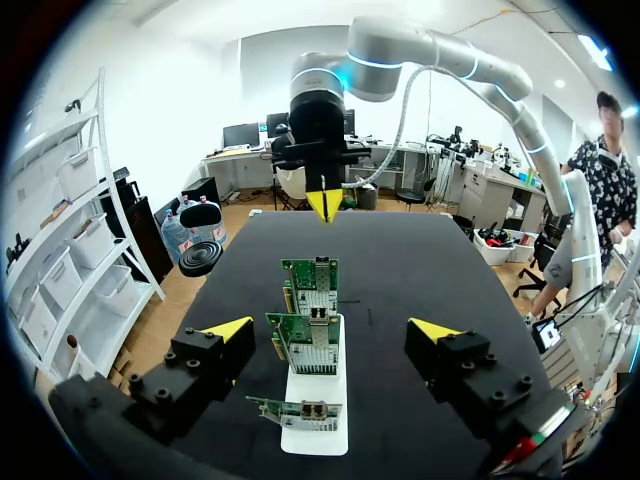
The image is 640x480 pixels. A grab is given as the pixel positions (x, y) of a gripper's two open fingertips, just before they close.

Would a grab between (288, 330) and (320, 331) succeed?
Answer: No

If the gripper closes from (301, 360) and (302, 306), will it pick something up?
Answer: Yes

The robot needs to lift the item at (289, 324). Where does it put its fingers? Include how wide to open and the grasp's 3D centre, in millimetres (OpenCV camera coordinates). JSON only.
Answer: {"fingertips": [[261, 327], [349, 332]], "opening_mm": 82, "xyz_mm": [-23, 78, 177]}

